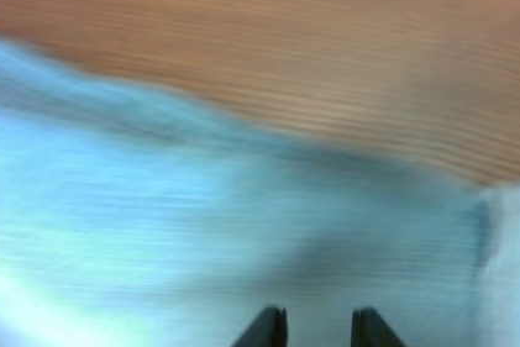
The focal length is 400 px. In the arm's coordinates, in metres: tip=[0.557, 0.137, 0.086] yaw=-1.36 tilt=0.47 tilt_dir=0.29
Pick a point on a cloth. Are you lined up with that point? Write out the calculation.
Cloth: pixel (172, 234)
Where the gripper would land: (325, 265)
Gap right in the picture: about -0.073 m
Gap up in the picture: about 0.015 m
Picture right, in the arm's axes = (cos(yaw), sin(yaw)) = (cos(-1.36), sin(-1.36)) = (0.209, -0.978)
Picture up, in the arm's axes = (-sin(yaw), cos(yaw)) = (0.978, 0.209)
Move = gap right * picture right + gap up * picture up = -0.073 * (0.209, -0.978) + 0.015 * (0.978, 0.209) = (-0.001, 0.075) m
Target = tip + move = (0.557, 0.137) + (-0.001, 0.075) = (0.556, 0.212) m
Distance to move = sqrt((-0.001)^2 + 0.075^2) = 0.075 m
Lined up (within 0.02 m)? 0.075 >= 0.02, so no
